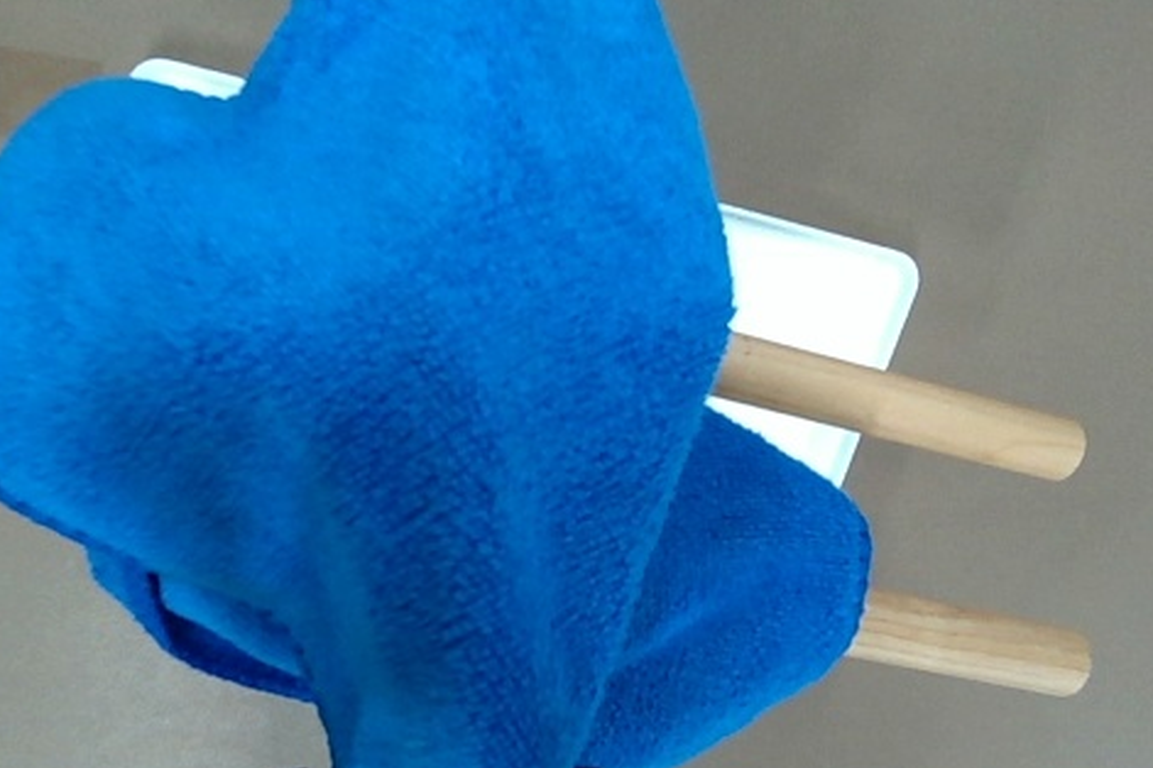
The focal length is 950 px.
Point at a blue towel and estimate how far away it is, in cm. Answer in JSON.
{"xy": [348, 343], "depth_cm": 12.4}
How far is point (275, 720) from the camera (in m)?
0.34
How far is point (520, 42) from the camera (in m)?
0.14
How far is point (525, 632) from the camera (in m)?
0.13
